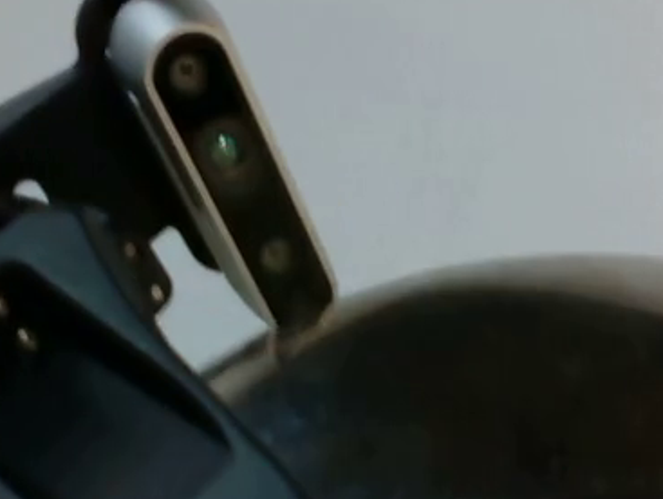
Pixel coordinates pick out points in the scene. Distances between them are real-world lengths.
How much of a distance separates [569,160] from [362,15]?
0.532ft

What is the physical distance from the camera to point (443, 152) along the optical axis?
26.97 inches

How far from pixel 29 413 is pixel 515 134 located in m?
0.541

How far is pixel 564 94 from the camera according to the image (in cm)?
65.4

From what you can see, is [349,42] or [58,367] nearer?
[58,367]

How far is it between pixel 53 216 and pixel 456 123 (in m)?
0.533

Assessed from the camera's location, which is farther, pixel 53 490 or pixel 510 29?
pixel 510 29

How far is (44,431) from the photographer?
0.153 metres

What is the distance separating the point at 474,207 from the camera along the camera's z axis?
0.677 meters

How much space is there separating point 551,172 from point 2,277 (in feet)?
1.735

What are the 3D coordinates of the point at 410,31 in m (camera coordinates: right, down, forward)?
(0.049, -0.133, 0.693)

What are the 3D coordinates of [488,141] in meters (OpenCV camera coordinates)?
(0.095, -0.064, 0.673)

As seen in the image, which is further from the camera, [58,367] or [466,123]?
[466,123]

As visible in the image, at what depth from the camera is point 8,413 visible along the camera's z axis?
0.511ft

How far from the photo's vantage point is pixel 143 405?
0.153m

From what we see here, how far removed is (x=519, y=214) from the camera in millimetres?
666

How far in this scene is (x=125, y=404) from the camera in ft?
0.505
